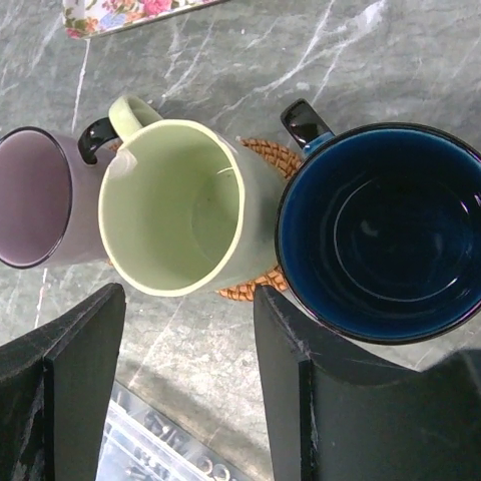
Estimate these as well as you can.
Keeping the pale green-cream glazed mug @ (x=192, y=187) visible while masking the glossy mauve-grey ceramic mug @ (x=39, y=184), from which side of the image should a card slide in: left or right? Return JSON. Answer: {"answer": "left"}
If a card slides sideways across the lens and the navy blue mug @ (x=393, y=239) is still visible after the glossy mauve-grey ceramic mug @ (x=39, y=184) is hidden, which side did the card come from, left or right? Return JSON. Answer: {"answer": "left"}
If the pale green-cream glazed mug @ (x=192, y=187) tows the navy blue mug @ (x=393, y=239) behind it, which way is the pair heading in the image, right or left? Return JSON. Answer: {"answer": "left"}
